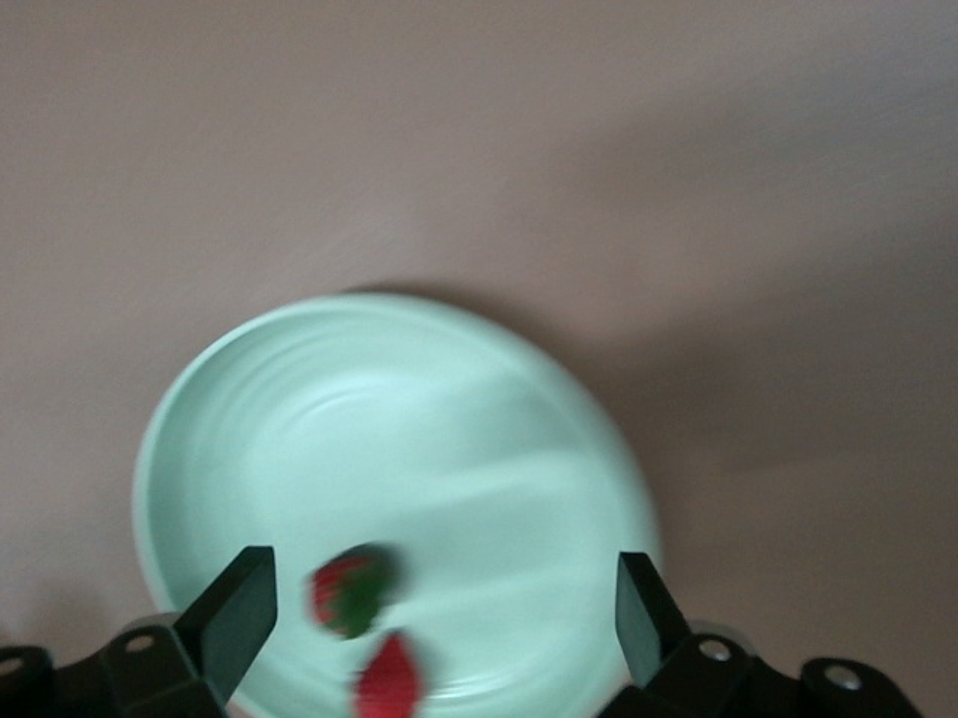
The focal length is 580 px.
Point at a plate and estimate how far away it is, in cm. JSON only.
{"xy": [348, 419], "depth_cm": 22.4}
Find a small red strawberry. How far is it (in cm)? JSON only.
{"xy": [351, 587], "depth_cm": 23.5}
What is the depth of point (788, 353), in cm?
20.0
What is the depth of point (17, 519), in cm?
27.6
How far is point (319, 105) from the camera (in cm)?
20.4
